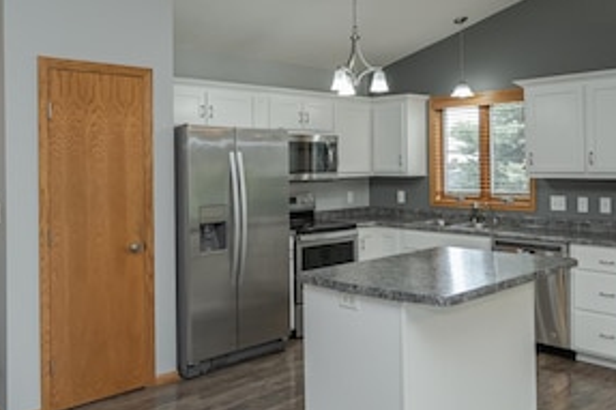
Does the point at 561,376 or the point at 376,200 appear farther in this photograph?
the point at 376,200

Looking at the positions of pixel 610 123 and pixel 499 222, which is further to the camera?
pixel 499 222

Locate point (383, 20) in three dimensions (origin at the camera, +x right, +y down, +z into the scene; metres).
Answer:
(0.67, -1.65, 5.25)

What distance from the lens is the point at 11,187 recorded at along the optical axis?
11.2 ft

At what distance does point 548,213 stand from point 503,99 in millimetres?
1116

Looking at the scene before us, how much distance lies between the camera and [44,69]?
3489 mm

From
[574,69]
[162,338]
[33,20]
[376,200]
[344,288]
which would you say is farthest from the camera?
[376,200]

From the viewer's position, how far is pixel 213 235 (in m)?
4.34

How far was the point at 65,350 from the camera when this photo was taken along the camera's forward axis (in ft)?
12.2

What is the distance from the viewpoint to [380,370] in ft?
9.28

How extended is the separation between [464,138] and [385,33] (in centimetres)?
131

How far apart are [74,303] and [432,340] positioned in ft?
7.26

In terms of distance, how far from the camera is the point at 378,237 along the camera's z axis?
5685 mm

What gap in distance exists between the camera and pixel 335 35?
544 cm

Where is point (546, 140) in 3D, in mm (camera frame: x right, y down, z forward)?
(1940, -538, 4906)

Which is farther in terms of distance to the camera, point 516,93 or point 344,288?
point 516,93

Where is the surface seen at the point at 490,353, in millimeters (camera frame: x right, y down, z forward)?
(957, 769, 3237)

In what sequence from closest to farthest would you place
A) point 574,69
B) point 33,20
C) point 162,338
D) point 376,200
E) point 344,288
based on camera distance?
point 344,288, point 33,20, point 162,338, point 574,69, point 376,200

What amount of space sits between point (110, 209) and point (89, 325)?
0.74 m

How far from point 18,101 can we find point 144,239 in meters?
1.20

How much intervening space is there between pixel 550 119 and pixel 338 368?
2970mm

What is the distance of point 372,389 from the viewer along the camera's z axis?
2.88m

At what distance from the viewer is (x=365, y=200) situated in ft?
21.7
